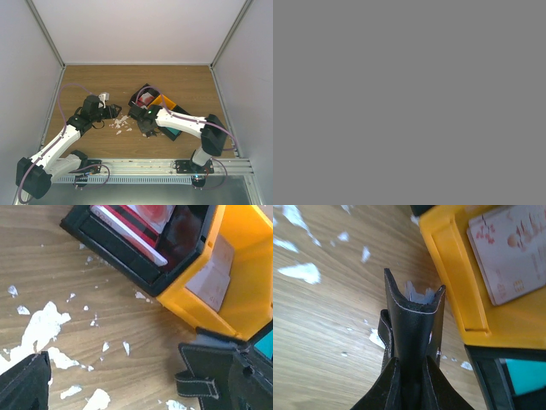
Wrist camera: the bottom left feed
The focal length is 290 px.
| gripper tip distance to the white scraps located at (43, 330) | 6.8 inches |
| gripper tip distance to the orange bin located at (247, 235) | 14.0 inches |
